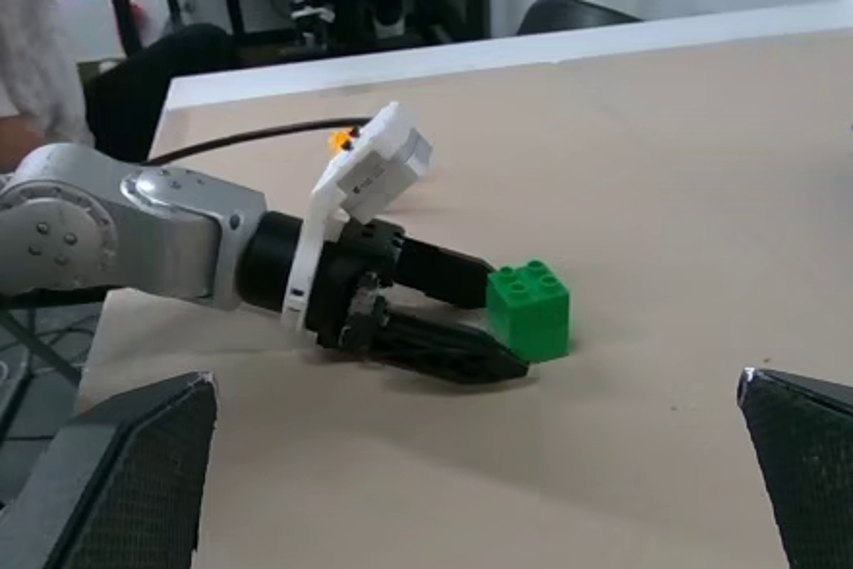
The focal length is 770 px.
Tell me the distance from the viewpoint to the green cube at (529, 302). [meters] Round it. Approx. 0.36 meters
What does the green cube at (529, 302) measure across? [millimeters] Approx. 38 millimeters
